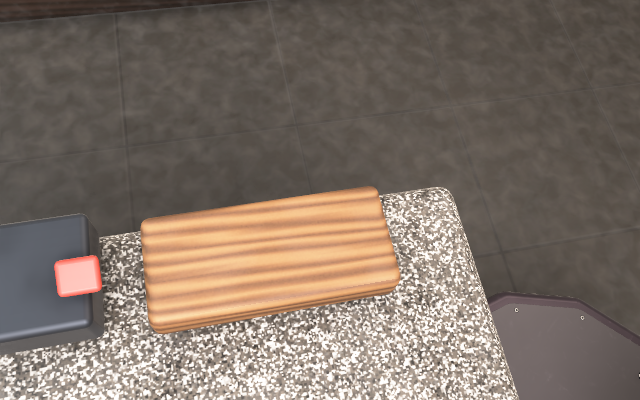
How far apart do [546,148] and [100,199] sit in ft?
3.518

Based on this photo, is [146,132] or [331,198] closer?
[331,198]

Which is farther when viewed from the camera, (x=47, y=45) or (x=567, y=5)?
(x=567, y=5)

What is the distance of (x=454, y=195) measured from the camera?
1.378 meters

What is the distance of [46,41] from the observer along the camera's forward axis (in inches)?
56.92

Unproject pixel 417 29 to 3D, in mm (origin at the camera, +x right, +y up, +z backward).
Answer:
(264, 462, -1581)

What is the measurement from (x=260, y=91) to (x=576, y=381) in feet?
3.083

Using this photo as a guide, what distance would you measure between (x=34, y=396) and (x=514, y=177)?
1215 mm

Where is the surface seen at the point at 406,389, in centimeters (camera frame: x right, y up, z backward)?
(6.8, -14.9, -45.9)

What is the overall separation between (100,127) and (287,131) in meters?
0.436

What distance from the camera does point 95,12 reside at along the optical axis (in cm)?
149.0

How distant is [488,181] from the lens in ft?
4.605

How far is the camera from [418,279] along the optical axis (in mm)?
498

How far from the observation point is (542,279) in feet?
4.301

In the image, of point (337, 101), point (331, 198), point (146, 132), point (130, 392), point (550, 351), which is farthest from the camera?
point (337, 101)

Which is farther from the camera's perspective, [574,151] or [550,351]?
[574,151]

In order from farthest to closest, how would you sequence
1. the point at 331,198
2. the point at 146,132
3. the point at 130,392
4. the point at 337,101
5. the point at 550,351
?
1. the point at 337,101
2. the point at 146,132
3. the point at 550,351
4. the point at 331,198
5. the point at 130,392

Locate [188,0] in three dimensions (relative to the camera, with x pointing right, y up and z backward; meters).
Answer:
(-0.342, 0.519, -1.518)

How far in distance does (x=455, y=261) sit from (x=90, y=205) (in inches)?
38.97

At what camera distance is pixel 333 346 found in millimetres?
467

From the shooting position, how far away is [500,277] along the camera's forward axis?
4.275 ft

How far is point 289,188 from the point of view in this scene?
134.3cm

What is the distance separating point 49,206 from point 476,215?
958mm
